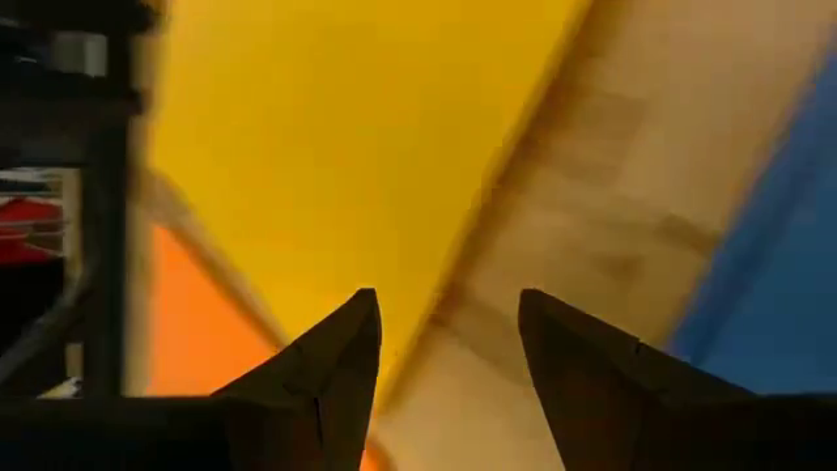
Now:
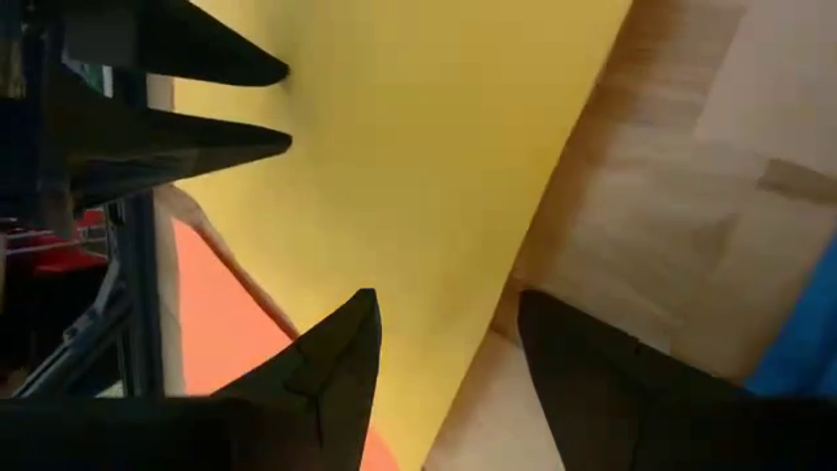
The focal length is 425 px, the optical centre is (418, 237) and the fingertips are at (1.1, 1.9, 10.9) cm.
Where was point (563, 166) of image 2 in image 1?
[496, 199]
